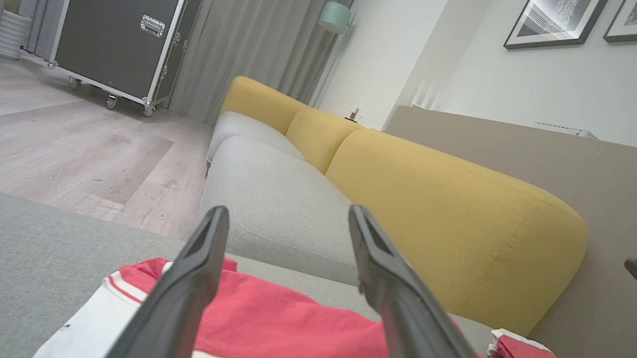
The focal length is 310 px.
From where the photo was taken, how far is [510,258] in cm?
75.3

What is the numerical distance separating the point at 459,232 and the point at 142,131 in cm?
206.3

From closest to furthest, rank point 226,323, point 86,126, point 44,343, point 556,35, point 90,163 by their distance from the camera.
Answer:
point 44,343, point 226,323, point 90,163, point 556,35, point 86,126

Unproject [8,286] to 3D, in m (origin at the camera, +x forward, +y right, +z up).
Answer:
(0.201, -0.237, -0.082)

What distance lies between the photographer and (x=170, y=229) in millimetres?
1079

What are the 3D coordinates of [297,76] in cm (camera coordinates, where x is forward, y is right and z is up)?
(363.0, -24.9, 120.7)

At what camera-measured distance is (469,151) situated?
1.352m

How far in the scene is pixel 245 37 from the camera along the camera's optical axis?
333.9 cm

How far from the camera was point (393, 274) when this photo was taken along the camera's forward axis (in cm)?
7.7

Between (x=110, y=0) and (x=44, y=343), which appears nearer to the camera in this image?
(x=44, y=343)

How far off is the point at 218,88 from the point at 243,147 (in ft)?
7.848

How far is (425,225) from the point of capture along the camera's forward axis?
3.149 ft

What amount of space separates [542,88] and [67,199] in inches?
78.07

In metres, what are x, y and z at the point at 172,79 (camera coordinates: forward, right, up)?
(2.803, -1.385, 0.952)

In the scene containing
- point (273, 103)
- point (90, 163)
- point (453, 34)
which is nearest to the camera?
point (90, 163)

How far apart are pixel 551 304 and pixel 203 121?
11.092ft

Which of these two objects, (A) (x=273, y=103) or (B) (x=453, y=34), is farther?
(A) (x=273, y=103)

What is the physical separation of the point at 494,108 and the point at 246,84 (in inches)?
75.46

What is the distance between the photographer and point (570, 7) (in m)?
1.457

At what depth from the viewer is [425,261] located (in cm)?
89.5

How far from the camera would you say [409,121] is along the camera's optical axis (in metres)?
1.819

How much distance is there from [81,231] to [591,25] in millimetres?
1881
